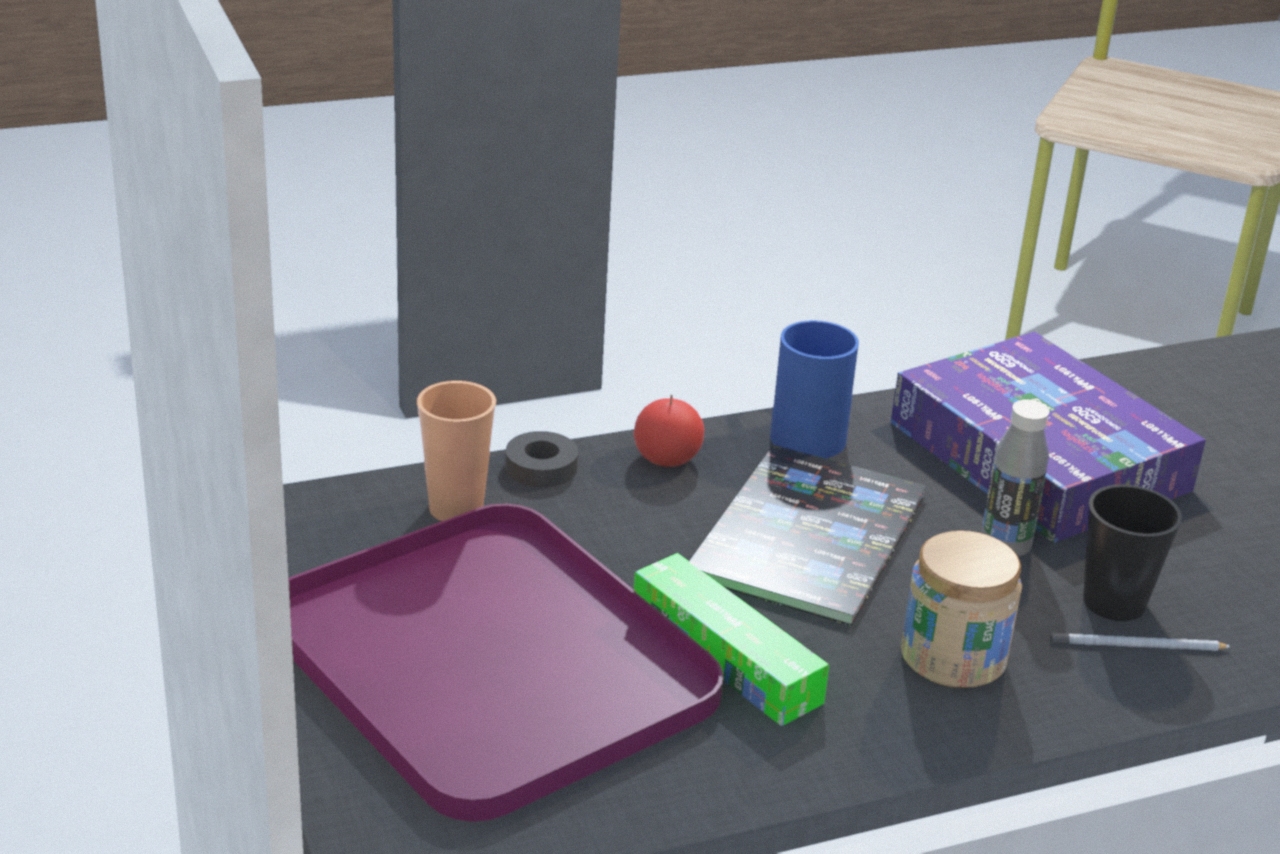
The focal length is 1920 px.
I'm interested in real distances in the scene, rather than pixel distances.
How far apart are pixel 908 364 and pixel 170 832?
67.55 inches

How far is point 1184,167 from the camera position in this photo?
3359 mm

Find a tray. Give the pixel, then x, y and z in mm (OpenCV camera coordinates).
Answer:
(495, 659), at (-114, 183, 1507)

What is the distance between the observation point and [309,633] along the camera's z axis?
1522 millimetres

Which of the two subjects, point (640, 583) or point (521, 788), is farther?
point (640, 583)

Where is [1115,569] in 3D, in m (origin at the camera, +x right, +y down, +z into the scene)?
(0.389, 0.117, 1.566)

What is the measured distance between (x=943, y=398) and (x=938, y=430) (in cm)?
3.1

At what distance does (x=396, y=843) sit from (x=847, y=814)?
32.5 centimetres

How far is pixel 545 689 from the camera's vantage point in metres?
1.479

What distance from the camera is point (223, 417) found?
1.098 meters

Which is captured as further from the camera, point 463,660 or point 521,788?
point 463,660

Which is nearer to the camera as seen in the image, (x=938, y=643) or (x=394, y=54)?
(x=938, y=643)

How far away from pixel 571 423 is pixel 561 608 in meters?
1.801

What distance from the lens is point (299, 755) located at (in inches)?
55.31

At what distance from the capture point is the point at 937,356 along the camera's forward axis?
3.636 m

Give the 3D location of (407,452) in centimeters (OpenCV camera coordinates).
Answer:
(-39.5, 4.3, 325.3)

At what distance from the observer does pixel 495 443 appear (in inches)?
129.59

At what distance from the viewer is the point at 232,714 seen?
128.1cm
